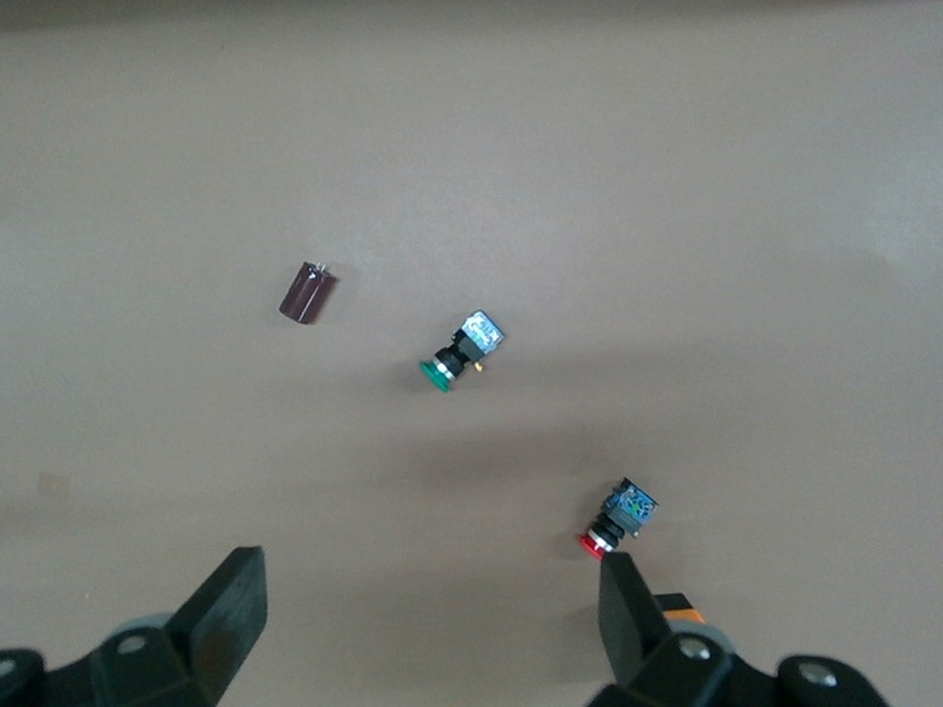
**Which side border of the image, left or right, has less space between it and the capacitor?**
Left

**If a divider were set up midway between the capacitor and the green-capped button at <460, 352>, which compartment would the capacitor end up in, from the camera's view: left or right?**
Left

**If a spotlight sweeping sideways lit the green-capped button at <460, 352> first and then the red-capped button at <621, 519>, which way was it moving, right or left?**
Right

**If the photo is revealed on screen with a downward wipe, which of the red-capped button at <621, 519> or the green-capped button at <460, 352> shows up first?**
The green-capped button

